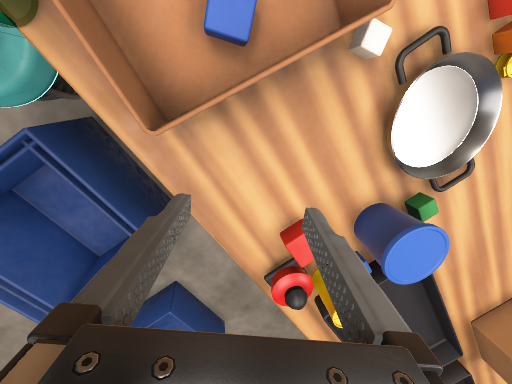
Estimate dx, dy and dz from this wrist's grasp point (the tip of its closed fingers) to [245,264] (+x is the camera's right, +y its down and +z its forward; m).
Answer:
(-0.013, 0.116, 0.250)

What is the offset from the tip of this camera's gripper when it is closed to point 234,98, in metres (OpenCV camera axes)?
(-0.023, -0.138, 0.141)

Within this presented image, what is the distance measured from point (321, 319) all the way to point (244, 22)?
0.553 m

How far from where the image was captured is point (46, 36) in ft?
0.829

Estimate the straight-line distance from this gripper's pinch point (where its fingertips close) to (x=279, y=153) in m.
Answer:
0.199

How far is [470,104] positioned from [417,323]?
50.7 cm

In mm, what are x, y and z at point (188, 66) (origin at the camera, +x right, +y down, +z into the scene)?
(-82, -152, 282)

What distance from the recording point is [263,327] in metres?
1.633

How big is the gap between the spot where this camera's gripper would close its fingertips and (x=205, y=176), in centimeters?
19.2

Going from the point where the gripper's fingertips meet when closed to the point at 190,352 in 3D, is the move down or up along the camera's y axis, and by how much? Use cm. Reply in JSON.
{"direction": "down", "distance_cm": 2.2}

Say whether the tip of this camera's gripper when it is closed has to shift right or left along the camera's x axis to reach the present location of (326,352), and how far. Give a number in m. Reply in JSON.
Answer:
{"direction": "right", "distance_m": 0.022}

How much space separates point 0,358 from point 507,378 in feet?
7.623

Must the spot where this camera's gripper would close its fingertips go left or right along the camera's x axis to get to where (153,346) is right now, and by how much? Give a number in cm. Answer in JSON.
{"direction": "left", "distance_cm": 1.7}

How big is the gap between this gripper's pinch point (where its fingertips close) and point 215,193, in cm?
19.7

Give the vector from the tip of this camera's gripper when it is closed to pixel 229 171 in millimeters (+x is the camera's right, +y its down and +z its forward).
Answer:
(-34, -45, 179)

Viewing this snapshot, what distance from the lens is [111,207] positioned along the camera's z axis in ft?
2.430

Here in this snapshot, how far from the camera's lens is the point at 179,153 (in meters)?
0.324

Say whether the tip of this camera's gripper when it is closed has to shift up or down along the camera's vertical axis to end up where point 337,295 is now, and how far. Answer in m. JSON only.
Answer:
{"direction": "down", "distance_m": 0.031}

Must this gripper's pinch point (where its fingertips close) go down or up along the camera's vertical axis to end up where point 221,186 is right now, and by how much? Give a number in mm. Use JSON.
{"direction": "up", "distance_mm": 22}

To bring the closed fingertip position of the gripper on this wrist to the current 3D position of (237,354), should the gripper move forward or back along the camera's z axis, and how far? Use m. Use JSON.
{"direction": "back", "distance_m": 0.115}
